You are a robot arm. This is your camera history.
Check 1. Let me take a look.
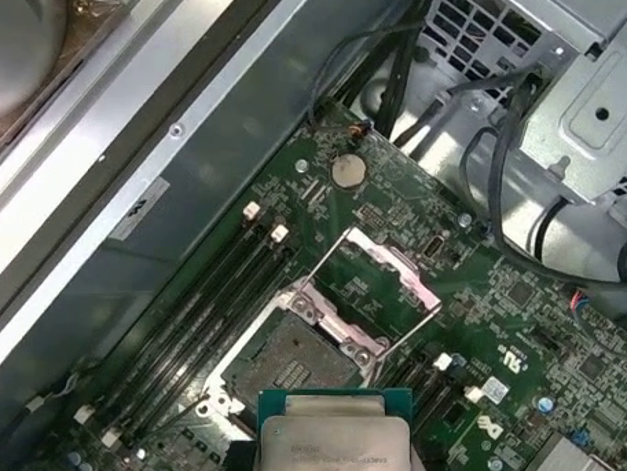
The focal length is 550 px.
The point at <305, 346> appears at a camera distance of 31 cm.
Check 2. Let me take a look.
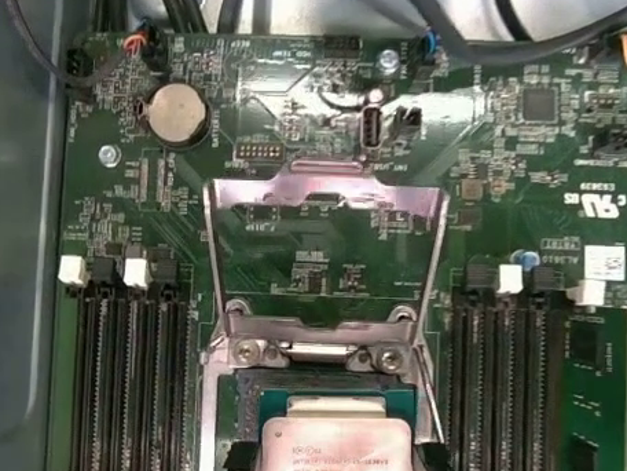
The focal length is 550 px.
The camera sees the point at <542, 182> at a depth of 18 cm.
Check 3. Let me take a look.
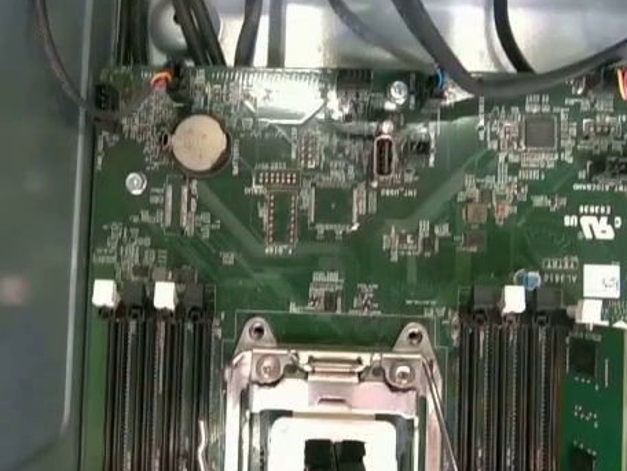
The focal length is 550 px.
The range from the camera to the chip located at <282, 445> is 18 cm.
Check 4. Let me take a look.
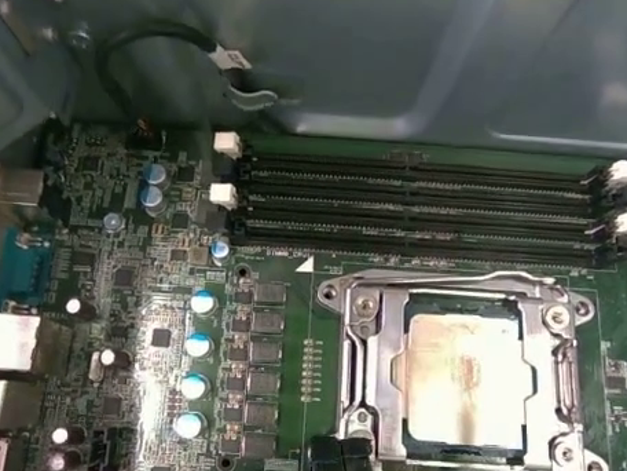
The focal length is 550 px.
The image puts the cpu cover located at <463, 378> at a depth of 19 cm.
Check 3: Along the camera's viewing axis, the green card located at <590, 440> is 17 cm out.
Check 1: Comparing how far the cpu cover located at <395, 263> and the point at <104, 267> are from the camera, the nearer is the point at <104, 267>.
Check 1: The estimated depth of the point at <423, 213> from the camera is 32 cm.
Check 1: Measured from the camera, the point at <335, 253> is 32 cm away.
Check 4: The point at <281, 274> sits 20 cm from the camera.
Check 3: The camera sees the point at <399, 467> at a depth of 19 cm.
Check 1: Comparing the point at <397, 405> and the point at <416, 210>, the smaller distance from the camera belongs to the point at <397, 405>.
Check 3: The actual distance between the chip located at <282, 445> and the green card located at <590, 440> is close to 10 cm.
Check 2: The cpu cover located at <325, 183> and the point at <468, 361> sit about 7 cm from each other.
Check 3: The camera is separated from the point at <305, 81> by 20 cm.
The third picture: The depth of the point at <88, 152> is 20 cm.
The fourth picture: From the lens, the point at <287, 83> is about 20 cm away.
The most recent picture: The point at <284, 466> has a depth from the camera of 18 cm.
